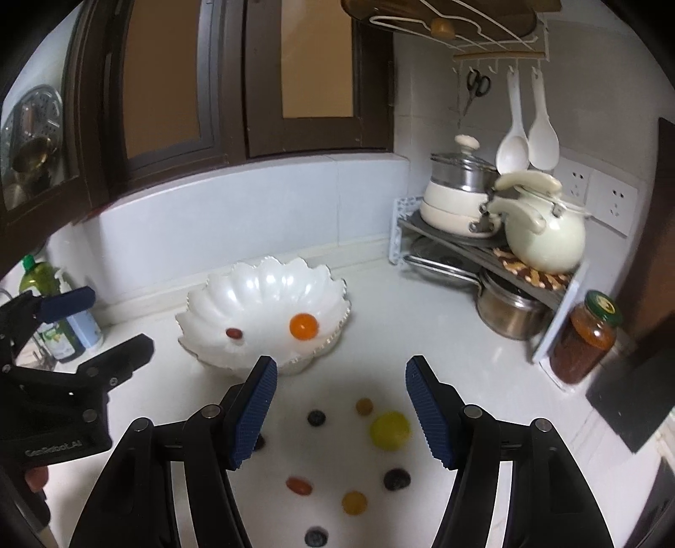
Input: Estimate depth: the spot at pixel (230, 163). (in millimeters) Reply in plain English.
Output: In this image, the depth of the spot at pixel (230, 163) is roughly 461 millimeters.
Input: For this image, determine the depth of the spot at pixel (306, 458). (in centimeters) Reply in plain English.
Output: In this image, the depth of the spot at pixel (306, 458) is roughly 25.5 centimeters.
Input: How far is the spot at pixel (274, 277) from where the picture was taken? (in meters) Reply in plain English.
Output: Measured from the camera, the spot at pixel (274, 277) is 0.503 meters away.
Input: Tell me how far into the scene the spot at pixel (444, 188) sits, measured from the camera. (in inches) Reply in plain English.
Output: The spot at pixel (444, 188) lies at roughly 16.7 inches from the camera.
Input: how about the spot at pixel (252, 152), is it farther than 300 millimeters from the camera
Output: yes
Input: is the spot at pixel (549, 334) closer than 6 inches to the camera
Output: no
